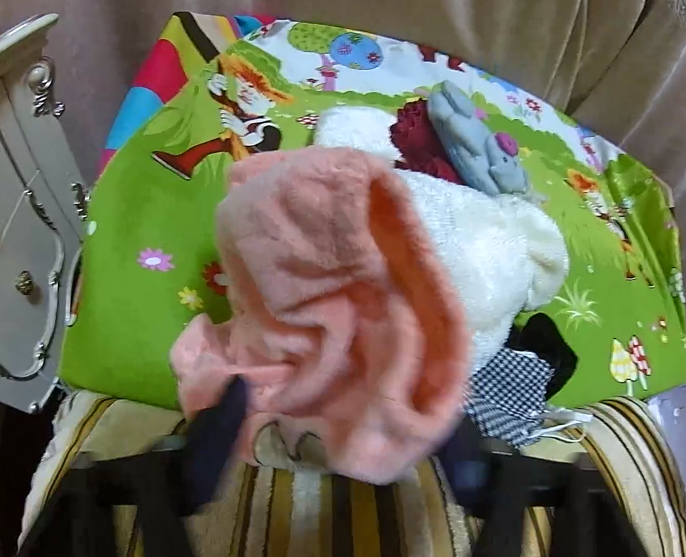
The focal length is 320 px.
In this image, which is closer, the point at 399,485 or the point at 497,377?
the point at 399,485

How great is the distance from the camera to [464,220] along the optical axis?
0.190 metres

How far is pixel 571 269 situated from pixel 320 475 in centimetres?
35.0

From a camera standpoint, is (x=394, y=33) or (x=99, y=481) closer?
(x=99, y=481)

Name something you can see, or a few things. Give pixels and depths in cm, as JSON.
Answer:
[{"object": "pink fluffy cloth", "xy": [327, 300], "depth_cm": 9.6}, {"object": "white fluffy cloth", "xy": [494, 253], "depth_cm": 18.8}, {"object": "dark red cloth", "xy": [416, 138], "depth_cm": 21.9}, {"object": "green cartoon play mat", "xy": [138, 226], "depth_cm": 18.7}, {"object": "grey plush toy", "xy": [484, 142], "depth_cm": 23.4}, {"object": "checked cloth", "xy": [510, 394], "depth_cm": 17.9}]

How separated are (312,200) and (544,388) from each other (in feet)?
0.641

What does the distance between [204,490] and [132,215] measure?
0.192 meters

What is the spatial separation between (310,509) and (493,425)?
3.88 inches

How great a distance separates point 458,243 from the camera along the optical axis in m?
0.177

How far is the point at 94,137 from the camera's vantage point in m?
0.458

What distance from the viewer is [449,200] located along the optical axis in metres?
0.189

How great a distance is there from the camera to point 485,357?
182 mm

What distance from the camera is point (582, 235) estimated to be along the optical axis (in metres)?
0.360

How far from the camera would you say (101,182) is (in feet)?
0.572

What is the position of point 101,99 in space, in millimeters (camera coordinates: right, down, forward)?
(-448, -348, 407)

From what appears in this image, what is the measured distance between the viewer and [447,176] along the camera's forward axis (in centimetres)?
22.2

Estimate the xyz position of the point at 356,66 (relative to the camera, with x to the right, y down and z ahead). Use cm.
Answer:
(2.8, -39.1, 50.3)

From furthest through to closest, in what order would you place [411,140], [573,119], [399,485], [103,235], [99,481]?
[573,119] > [411,140] > [103,235] > [399,485] > [99,481]
